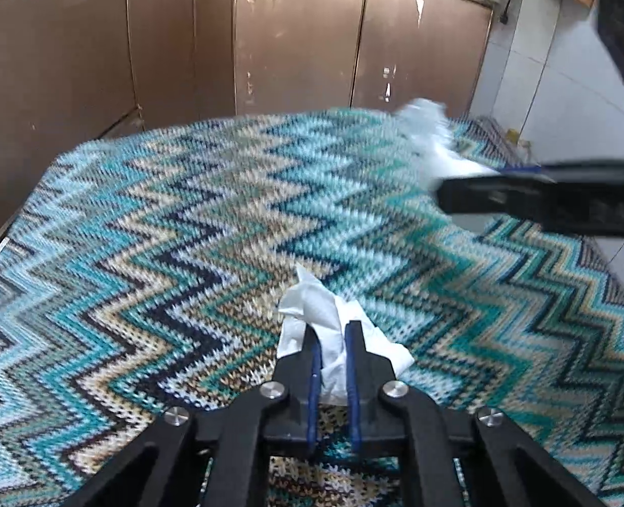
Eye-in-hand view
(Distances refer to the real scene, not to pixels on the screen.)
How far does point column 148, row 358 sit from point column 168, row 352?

Approximately 0.5 inches.

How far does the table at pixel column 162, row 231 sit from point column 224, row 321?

Approximately 3.6 inches.

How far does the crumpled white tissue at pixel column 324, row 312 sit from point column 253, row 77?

Approximately 44.8 inches.

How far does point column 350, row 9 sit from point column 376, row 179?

Approximately 35.7 inches.

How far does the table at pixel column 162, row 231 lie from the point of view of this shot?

Approximately 8.2 inches.

